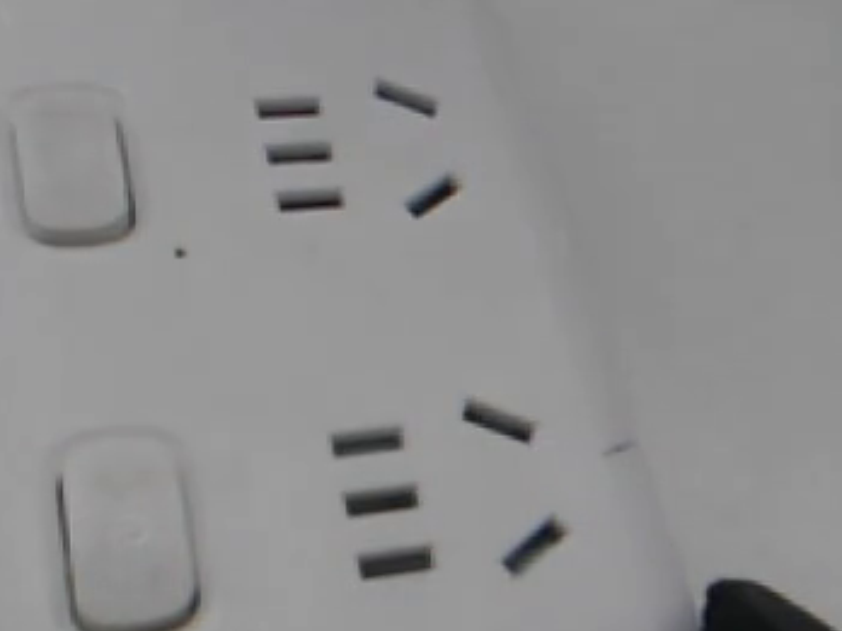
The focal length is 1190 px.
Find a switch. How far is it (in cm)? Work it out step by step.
Pixel: (124, 501)
Edges: (66, 541), (188, 528)
Size in pixels = sqrt((188 - 66)**2 + (541 - 528)**2) = 123 px
Physical size ~ 1.1 cm
Depth = focal length * physical size / size in pixels = 1190 * 1.1 / 123 = 10.6 cm
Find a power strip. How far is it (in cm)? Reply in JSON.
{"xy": [323, 610], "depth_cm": 11.0}
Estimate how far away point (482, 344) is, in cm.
12.6
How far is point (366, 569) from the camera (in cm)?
11.4
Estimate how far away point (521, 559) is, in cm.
11.6
